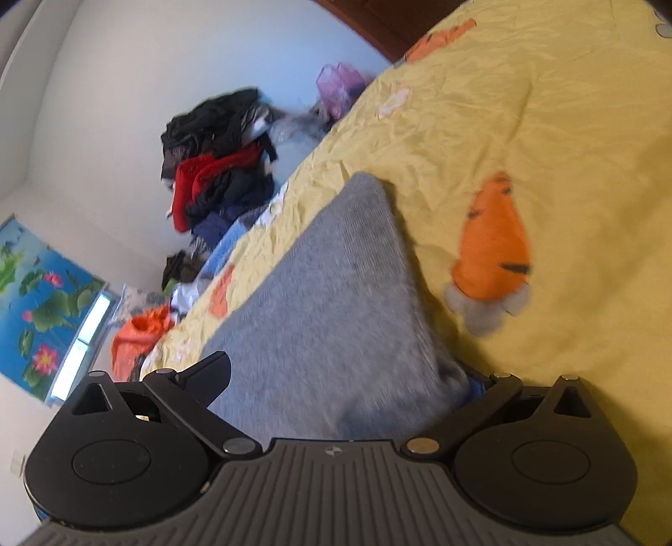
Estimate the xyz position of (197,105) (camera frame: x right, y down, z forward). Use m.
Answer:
(-0.968, -1.253, 1.819)

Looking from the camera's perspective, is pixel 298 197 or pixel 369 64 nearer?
pixel 298 197

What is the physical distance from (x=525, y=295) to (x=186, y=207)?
1.80 m

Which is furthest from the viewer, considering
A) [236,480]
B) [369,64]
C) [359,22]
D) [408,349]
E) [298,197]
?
[369,64]

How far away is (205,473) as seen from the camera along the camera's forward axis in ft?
0.15

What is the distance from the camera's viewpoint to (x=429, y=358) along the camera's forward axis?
12.2 centimetres

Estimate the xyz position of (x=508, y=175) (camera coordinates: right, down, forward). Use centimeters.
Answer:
(10.1, -6.1, 15.3)

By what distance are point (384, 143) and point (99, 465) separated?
1.150ft

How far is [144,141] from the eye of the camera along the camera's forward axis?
193.7 centimetres

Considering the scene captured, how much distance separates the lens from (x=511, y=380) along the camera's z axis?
3.24 inches

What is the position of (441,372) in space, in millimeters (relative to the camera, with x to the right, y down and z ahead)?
(42, 36, 114)

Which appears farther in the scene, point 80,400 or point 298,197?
point 298,197

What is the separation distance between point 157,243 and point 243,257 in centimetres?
250.2

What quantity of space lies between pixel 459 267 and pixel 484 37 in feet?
1.02

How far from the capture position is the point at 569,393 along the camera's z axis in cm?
6.9

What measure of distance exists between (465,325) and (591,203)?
3.36 inches

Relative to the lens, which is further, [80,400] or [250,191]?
[250,191]

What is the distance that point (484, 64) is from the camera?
0.22 m

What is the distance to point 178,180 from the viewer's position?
148.5 cm

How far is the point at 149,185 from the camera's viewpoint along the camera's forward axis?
85.80 inches

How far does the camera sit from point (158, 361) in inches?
28.57

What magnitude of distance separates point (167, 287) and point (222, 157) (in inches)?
50.61

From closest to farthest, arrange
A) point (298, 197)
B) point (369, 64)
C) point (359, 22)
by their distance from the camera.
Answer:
1. point (298, 197)
2. point (359, 22)
3. point (369, 64)
